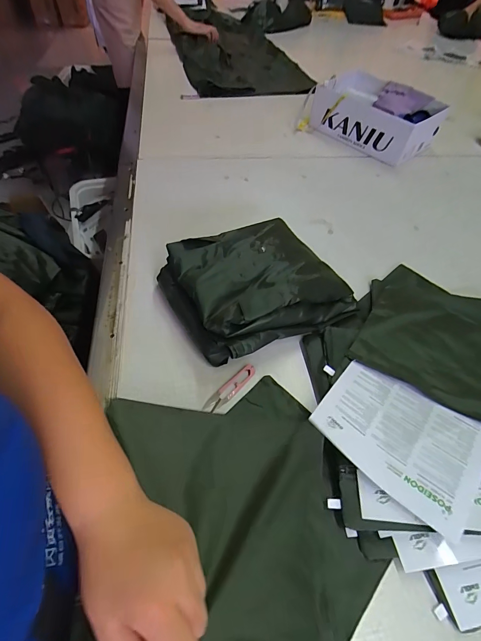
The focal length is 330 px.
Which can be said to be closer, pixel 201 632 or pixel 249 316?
pixel 201 632

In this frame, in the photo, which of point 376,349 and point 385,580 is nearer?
point 385,580

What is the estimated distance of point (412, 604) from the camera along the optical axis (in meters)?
0.37

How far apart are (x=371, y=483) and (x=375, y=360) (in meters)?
0.19

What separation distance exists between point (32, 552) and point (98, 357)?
0.35 m

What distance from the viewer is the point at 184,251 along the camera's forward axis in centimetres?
57.4

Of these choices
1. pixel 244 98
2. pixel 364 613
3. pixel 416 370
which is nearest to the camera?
pixel 364 613

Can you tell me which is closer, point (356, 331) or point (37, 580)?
point (37, 580)

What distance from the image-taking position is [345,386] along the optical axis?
50.0 centimetres

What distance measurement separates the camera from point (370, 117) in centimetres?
113.0

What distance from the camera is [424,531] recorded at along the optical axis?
38.9 cm

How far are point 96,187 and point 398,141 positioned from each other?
1330 mm

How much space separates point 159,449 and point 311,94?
135.9 centimetres

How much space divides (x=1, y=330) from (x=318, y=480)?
372 mm

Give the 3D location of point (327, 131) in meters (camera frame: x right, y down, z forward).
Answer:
(0.308, -0.670, 1.158)

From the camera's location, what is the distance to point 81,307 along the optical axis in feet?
3.89

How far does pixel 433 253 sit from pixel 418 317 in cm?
28.4

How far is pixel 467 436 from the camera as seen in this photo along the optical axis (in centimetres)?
45.4

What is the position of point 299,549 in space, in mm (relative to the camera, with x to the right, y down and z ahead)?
(59, 232, 332)

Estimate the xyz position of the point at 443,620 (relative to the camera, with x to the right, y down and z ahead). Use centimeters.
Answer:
(22.3, 33.1, 36.0)

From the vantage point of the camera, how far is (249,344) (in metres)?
0.50

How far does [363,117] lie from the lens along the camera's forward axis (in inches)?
45.12

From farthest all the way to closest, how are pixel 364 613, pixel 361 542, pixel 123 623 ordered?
pixel 361 542, pixel 364 613, pixel 123 623
